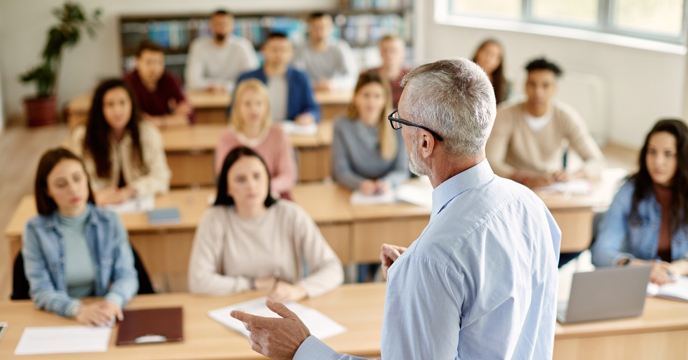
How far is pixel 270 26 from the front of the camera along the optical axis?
925 cm

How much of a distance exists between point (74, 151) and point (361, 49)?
602 centimetres

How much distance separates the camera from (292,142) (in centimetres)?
505

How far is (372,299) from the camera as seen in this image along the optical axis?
2641 millimetres

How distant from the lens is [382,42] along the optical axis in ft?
20.0

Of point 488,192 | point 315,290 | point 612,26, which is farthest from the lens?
point 612,26

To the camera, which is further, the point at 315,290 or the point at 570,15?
the point at 570,15

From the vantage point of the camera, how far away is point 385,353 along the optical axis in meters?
1.40

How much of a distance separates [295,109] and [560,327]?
12.0 feet

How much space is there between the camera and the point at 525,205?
1498 mm

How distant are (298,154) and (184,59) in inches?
184

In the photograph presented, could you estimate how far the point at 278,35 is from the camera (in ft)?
18.8

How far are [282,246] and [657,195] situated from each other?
1653 mm

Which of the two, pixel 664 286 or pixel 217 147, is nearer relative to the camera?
pixel 664 286

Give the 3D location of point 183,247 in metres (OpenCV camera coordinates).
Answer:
(-0.83, 0.35, 3.64)

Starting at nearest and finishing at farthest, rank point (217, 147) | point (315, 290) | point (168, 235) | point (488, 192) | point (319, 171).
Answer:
point (488, 192), point (315, 290), point (168, 235), point (217, 147), point (319, 171)

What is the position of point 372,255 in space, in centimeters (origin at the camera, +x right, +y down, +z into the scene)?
(15, 41, 377)

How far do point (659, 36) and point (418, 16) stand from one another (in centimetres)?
370

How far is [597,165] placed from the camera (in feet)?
13.7

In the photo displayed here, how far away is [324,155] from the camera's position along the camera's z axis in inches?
205

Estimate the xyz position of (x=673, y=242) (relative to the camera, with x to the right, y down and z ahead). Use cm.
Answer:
(142, 27, 305)

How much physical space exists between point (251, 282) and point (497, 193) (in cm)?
164

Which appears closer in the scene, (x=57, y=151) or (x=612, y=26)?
(x=57, y=151)
